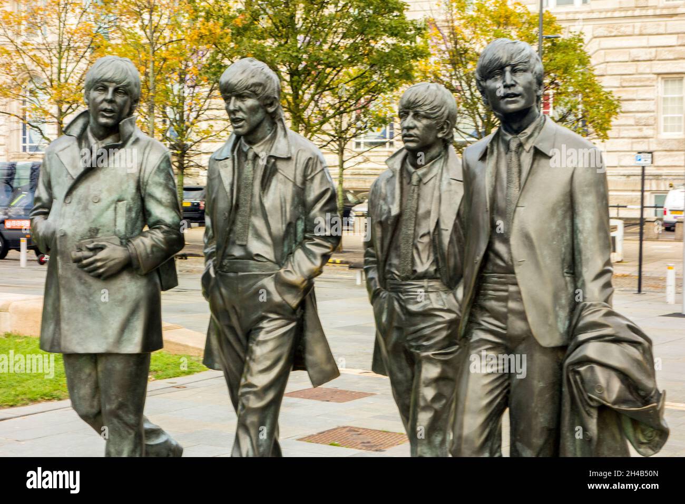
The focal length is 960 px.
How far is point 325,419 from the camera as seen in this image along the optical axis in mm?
8055

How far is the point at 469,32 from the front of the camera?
25.8m

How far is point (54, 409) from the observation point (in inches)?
329

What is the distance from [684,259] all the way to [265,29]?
11.6 meters

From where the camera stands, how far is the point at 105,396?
205 inches

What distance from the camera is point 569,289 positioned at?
440cm

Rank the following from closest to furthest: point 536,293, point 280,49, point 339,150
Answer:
point 536,293 → point 280,49 → point 339,150

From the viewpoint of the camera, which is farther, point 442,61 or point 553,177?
point 442,61

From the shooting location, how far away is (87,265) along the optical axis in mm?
5152

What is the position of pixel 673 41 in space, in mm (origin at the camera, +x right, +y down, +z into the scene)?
(12026, -7657, 34906)

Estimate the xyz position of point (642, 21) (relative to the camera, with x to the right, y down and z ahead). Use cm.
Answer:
(1100, -847, 3525)

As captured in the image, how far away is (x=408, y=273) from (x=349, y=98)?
18847 millimetres

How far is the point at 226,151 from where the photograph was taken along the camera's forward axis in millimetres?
5586

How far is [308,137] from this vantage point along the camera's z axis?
2350 centimetres

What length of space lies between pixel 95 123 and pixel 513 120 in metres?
2.34

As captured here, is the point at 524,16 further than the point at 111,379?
Yes

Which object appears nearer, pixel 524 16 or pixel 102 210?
pixel 102 210

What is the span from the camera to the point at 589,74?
83.6 ft

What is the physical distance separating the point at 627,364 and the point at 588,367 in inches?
6.3

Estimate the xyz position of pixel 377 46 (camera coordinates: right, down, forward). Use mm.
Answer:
(950, -5581, 26031)

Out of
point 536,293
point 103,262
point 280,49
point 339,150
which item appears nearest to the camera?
point 536,293

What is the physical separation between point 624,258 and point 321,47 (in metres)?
10.3

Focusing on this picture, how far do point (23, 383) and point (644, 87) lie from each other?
101 ft
